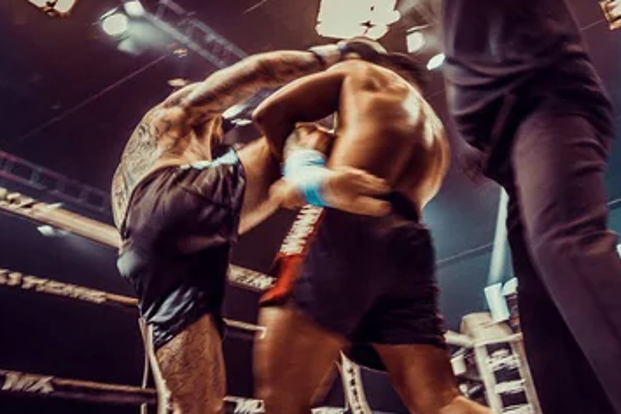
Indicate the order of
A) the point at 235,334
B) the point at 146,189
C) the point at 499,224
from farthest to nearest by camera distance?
the point at 499,224 → the point at 235,334 → the point at 146,189

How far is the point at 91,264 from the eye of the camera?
5.38 metres

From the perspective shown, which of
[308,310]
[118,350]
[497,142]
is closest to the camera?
[497,142]

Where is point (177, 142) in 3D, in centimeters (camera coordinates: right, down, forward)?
(-41, -20, 197)

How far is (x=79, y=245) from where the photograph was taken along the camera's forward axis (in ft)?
17.6

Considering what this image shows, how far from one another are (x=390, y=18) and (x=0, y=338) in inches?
156

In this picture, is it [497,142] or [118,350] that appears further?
[118,350]

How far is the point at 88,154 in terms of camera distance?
22.0 ft

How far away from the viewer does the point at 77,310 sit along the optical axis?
16.3 feet

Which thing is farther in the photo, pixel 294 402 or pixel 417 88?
pixel 417 88

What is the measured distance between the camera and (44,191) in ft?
19.4

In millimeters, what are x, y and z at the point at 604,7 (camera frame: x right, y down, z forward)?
(2839, -1930, 6413)

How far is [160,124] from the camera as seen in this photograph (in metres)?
2.00

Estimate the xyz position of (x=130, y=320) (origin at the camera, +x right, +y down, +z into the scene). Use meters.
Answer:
(-1.54, 0.97, 5.49)

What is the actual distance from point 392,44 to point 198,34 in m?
1.95

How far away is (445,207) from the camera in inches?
348

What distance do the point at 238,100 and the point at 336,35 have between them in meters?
3.95

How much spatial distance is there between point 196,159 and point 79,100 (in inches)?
180

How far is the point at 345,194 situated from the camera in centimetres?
146

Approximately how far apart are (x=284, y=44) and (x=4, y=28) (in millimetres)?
2446

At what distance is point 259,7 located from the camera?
5.67 m

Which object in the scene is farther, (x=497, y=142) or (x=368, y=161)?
(x=368, y=161)

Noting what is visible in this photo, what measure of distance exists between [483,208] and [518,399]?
2.44 m
